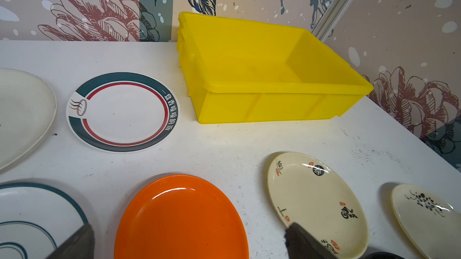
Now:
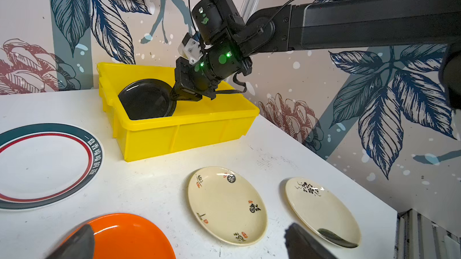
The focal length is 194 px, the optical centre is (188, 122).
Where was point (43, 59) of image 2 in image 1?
[129, 6]
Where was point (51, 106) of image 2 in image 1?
[133, 56]
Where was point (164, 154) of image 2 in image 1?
[238, 123]
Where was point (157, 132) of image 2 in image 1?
[238, 97]
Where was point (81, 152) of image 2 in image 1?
[159, 106]
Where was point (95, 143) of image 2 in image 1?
[171, 98]
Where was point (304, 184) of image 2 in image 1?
[420, 195]
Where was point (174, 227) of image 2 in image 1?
[245, 204]
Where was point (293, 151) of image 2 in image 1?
[407, 148]
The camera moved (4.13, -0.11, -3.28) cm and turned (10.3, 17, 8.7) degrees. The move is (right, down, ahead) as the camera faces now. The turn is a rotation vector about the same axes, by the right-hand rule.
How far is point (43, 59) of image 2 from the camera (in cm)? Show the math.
Match in image 1: (129, 6)
Lens distortion: small, but non-square pixels can throw off triangulation
Estimated depth ~ 46.3 cm
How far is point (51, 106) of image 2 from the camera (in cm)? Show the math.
Match in image 1: (133, 56)
Lens distortion: small
Corrected for the turn = (133, 56) rotated by (-10.3, -17, -8.7) degrees = (59, 101)
Disparity in x = 59 - 51 = 8 px, too small to triangulate
Estimated depth ~ 44.7 cm
